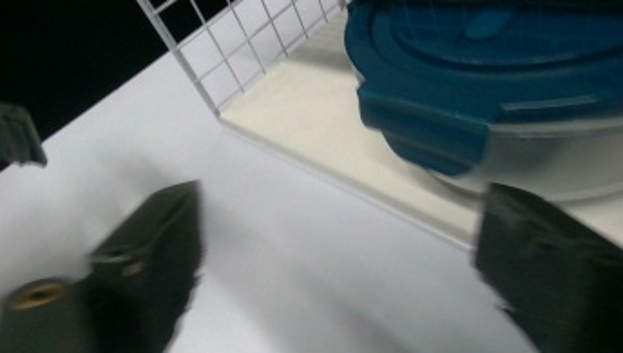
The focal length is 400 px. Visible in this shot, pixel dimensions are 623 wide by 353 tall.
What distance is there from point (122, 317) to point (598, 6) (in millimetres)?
160

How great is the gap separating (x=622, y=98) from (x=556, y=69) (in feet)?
0.065

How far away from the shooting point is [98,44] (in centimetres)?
48.6

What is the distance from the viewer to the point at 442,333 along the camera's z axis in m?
0.155

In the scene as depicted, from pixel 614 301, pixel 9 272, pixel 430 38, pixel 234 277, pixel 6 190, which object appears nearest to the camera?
pixel 614 301

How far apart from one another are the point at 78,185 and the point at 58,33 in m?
0.231

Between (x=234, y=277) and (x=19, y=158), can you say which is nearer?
(x=19, y=158)

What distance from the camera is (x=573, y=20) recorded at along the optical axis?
0.420 feet

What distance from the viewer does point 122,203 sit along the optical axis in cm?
28.9

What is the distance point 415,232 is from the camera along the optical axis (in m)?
0.191

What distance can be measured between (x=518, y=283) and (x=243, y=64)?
34.3 cm

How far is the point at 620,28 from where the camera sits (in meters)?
0.119

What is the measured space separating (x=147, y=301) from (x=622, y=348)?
0.082 metres

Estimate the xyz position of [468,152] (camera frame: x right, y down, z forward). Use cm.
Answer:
(4.8, -0.7, 12.2)

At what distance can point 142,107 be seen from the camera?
391mm

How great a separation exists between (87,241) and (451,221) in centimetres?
24.2

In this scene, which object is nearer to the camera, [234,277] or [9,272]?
[234,277]

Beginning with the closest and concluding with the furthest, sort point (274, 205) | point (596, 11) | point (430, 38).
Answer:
point (596, 11), point (430, 38), point (274, 205)

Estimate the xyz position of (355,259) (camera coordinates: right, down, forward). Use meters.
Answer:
(0.022, 0.041, 0.192)

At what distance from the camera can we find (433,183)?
190 millimetres

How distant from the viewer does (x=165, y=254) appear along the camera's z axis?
0.240 ft

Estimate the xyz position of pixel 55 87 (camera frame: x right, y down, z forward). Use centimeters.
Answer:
(-30.4, -10.5, 45.8)

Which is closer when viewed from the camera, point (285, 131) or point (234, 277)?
point (234, 277)
